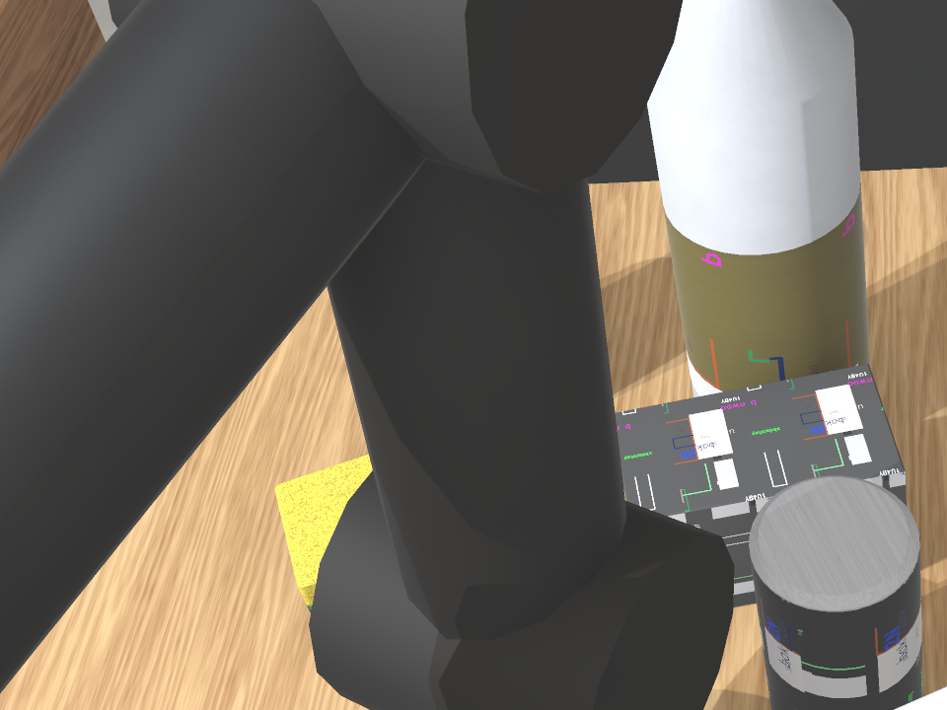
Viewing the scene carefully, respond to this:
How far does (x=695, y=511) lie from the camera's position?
2.452 feet

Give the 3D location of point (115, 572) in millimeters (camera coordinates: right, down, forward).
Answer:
(-187, 114, 892)

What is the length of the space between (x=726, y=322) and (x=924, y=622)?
0.16 meters

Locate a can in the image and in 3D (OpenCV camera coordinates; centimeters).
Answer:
(838,597), at (13.9, 9.2, 64.9)

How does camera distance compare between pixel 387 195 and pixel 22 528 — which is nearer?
pixel 22 528

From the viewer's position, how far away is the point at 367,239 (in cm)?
44.3

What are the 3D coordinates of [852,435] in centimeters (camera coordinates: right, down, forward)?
(16.8, 3.6, 75.7)

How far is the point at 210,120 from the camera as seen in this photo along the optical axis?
379mm

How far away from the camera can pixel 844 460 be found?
749mm

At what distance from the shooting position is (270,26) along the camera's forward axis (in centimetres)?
38.2

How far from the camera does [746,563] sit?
77.7 centimetres

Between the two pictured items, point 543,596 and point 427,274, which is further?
point 543,596

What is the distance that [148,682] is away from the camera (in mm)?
839

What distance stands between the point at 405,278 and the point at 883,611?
0.974 feet

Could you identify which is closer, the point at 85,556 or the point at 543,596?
the point at 85,556

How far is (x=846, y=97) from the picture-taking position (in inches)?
27.65

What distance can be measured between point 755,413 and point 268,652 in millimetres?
265

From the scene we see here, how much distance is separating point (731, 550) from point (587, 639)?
25.5 centimetres
